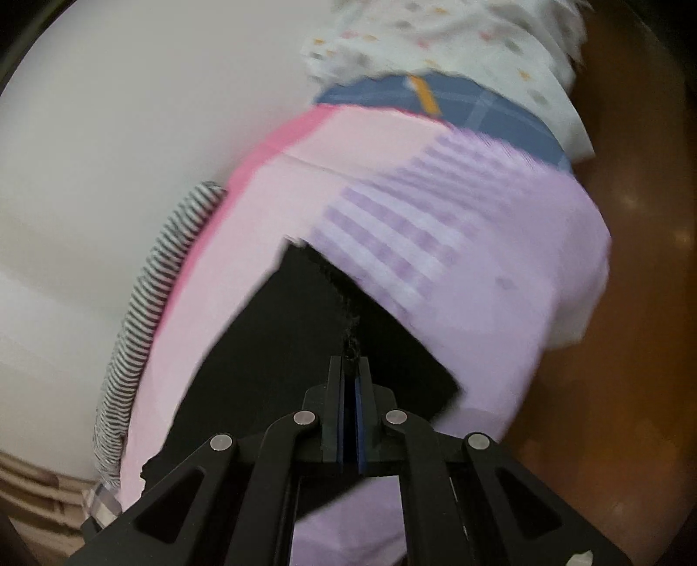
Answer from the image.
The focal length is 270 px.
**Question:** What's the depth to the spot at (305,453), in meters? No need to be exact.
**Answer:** It's 0.07 meters away.

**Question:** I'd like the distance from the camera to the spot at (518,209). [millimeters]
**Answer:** It's 172 millimeters away.

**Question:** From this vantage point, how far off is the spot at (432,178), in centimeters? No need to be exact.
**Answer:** Somewhere near 25 centimeters.

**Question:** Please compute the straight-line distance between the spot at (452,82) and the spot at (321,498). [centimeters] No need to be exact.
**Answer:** I'd say 51 centimeters.

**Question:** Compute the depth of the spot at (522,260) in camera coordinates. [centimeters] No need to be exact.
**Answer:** 14 centimeters, roughly.

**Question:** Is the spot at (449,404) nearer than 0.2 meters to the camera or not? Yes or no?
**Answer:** yes

